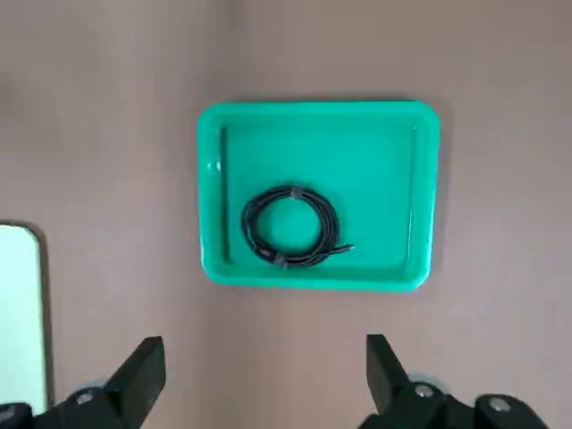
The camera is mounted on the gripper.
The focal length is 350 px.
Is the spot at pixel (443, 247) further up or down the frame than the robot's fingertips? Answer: Up.
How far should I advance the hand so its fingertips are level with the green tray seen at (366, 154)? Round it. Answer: Approx. 14 inches.
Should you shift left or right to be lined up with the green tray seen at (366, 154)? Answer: Right.
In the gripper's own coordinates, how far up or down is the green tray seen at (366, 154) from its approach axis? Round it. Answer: 4 inches up.
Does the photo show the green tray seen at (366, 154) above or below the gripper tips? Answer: Above.
